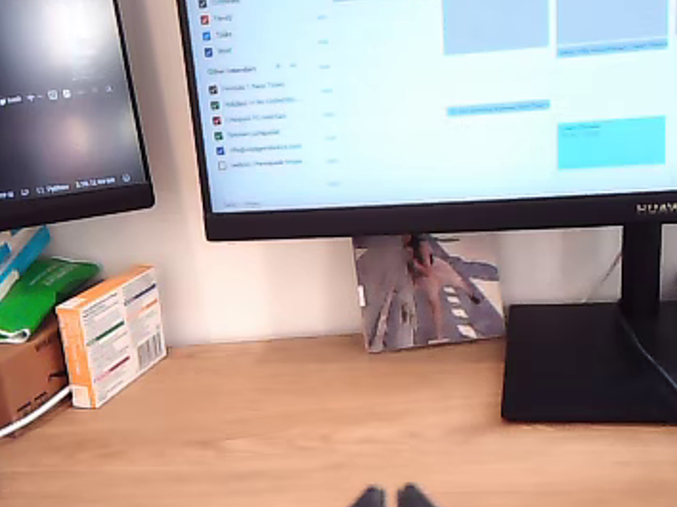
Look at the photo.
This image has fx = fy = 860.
(1) The surface at <494, 282> vs the surface at <492, 12>: is the first one nearer the camera?
Solution: no
(2) At which pixel can you see the stand, and how far away, in inches? If it isn't there, say "N/A".
Solution: <668, 362>, 21.6 inches
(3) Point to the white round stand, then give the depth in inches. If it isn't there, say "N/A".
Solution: N/A
